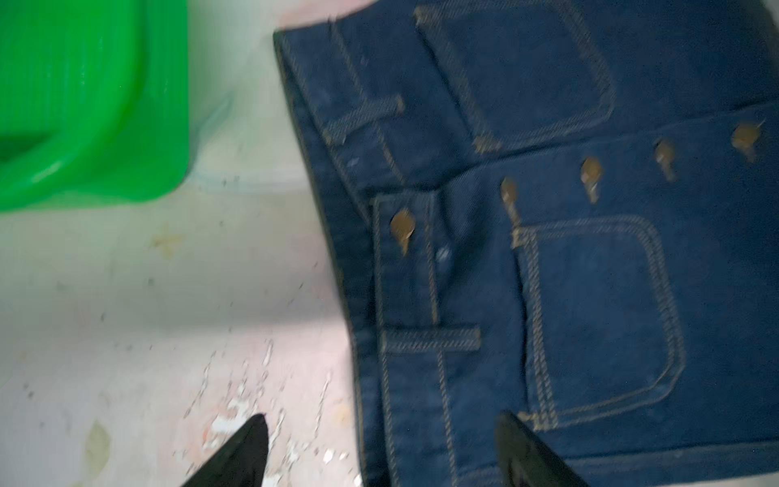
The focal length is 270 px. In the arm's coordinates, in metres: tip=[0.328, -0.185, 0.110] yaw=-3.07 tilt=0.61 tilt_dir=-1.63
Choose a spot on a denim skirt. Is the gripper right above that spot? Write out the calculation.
Denim skirt: at (548, 253)
Spot straight below the gripper: (366, 361)
Offset right in the image ~ 0.122 m
Offset up in the image ~ 0.067 m
Image right, in the arm's axes = (cos(yaw), sin(yaw)) = (cos(-3.07), sin(-3.07)) = (-0.997, -0.072)
Image up, in the arm's axes = (-sin(yaw), cos(yaw)) = (0.072, -0.997)
Move = offset right * image right + offset up * image up = 0.122 * (-0.997, -0.072) + 0.067 * (0.072, -0.997) = (-0.117, -0.076) m
Target = tip + move = (0.328, -0.185) + (-0.117, -0.076) = (0.211, -0.261) m
Length of the move = sqrt((-0.117)**2 + (-0.076)**2) = 0.140 m
Lined up (within 0.02 m)? 0.140 >= 0.02, so no
